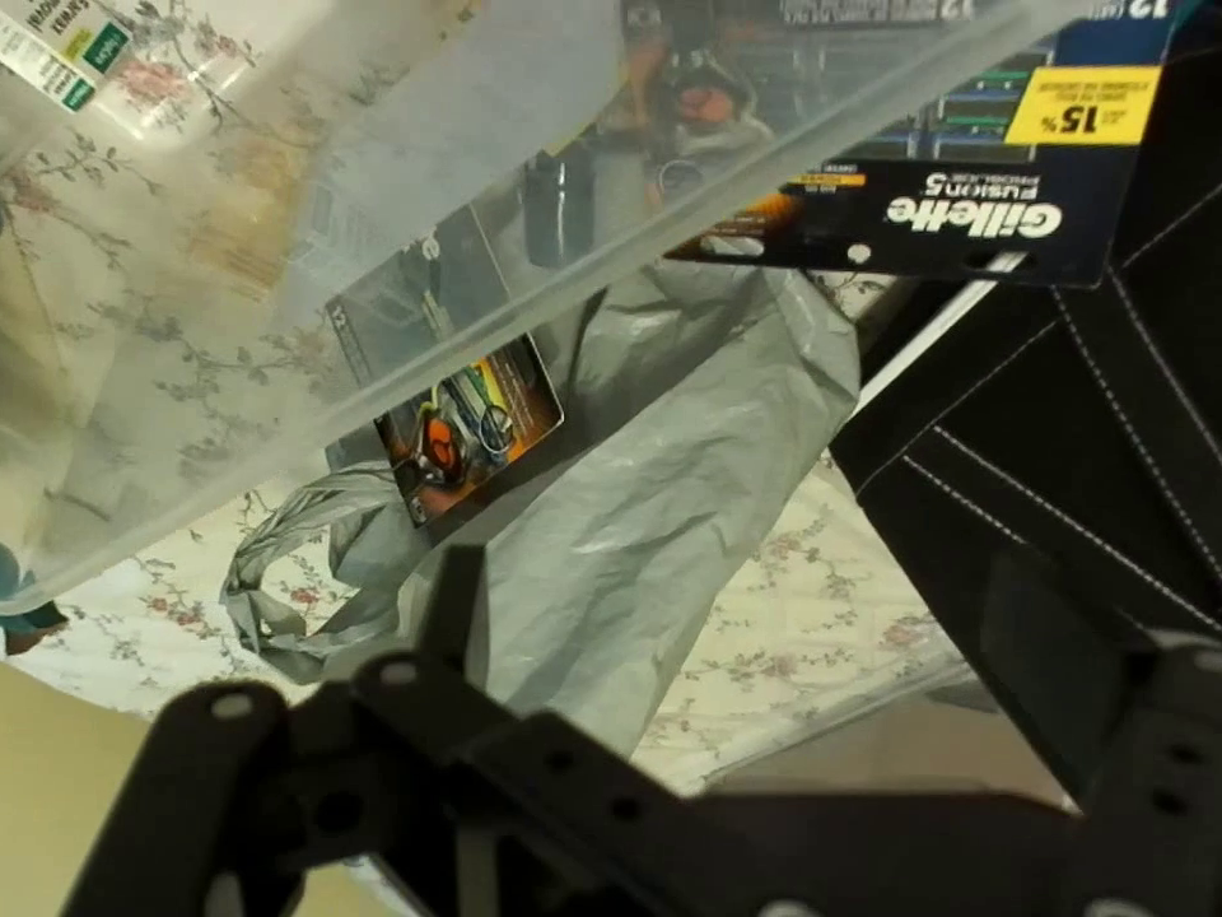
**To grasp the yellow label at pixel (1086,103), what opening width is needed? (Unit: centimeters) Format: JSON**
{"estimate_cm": 2.8}

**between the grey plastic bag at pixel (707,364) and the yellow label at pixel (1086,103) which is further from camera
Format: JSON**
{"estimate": "grey plastic bag"}

